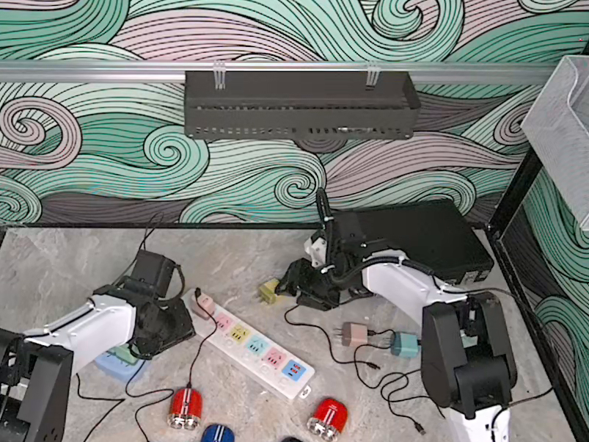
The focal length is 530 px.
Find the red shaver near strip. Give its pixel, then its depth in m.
(186, 404), 0.919 m
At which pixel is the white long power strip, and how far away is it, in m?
(247, 352), 0.989 m
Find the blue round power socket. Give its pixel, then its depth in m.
(113, 366), 0.972 m
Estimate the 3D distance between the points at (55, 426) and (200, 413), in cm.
43.7
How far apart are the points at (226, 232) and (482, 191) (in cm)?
59.2
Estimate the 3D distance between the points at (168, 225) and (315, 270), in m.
0.438
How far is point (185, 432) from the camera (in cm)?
91.3
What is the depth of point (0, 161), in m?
1.156
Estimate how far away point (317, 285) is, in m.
0.953
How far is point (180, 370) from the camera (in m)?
0.996
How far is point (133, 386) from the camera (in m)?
0.972
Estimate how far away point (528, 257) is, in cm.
116.5
